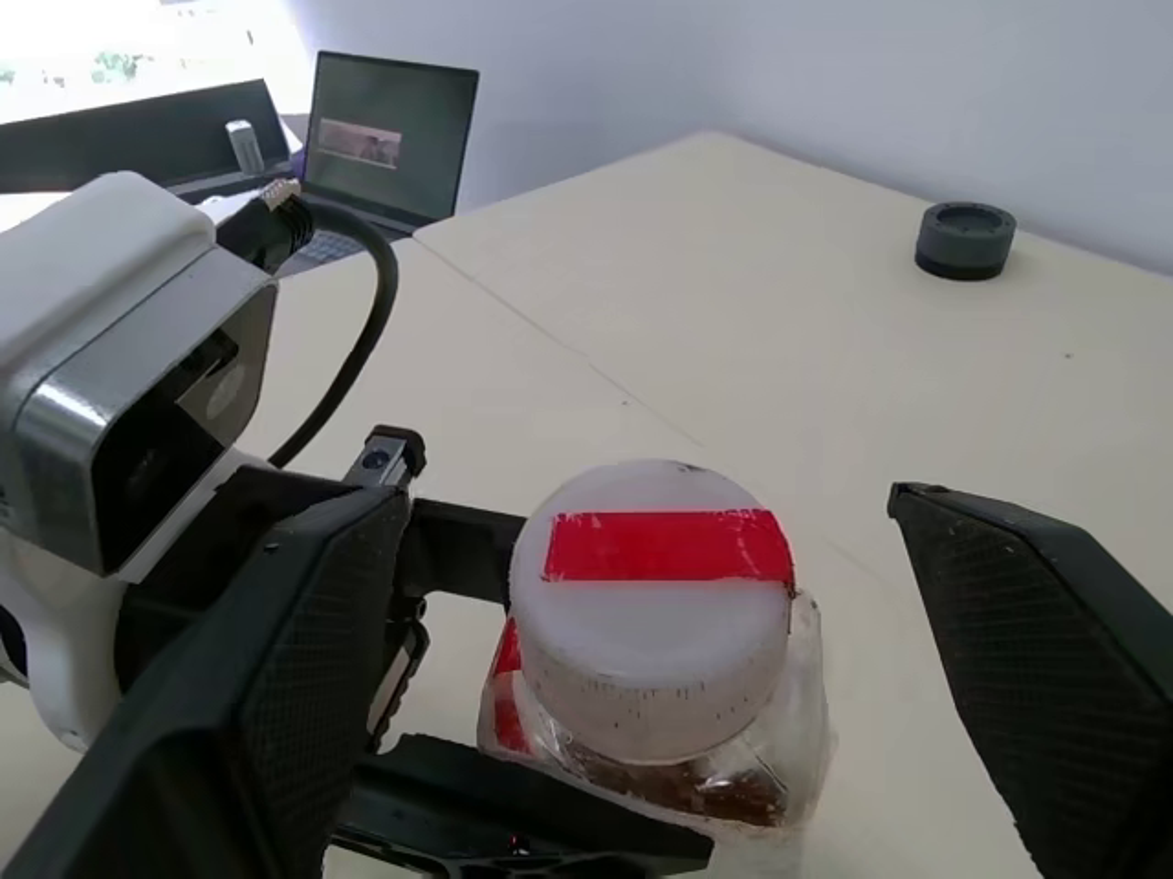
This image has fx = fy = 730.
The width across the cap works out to 3.7 cm.
